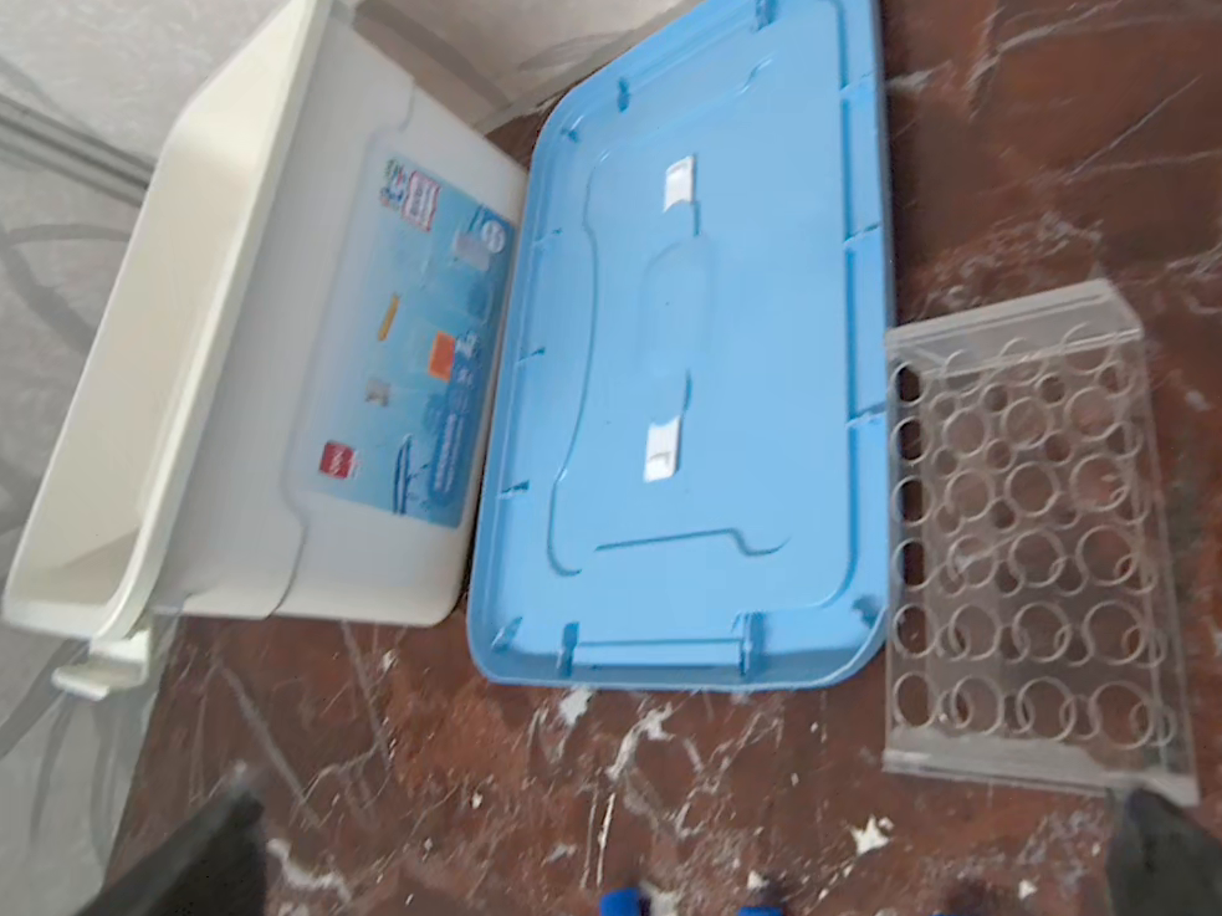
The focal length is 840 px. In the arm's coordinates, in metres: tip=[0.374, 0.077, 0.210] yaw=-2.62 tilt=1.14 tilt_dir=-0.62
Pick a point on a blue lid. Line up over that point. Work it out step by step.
Blue lid: at (685, 482)
Spot straight below the gripper: (1173, 832)
Offset right in the image ≈ -0.166 m
Offset up in the image ≈ 0.133 m
Image right, in the arm's axes = (cos(yaw), sin(yaw)) = (cos(-2.62), sin(-2.62)) = (-0.867, -0.498)
Image up, in the arm's axes = (-sin(yaw), cos(yaw)) = (0.498, -0.867)
Move = offset right × image right + offset up × image up = -0.166 × (-0.867, -0.498) + 0.133 × (0.498, -0.867) = (0.210, -0.033) m
Goal = tip + move = (0.374, 0.077) + (0.210, -0.033) = (0.584, 0.044) m
Length of the move = √(0.210² + (-0.033)²) = 0.213 m
Lined up already (within 0.02 m)? 0.213 ≥ 0.02, so no
